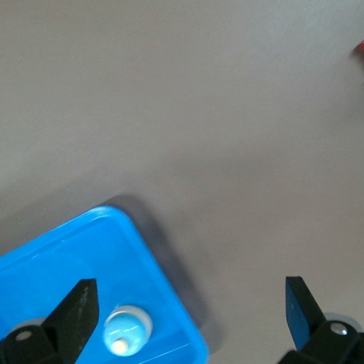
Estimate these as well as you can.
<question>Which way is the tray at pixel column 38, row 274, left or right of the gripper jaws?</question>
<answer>left</answer>
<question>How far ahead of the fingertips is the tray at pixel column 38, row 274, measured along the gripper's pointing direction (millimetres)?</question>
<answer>274</answer>
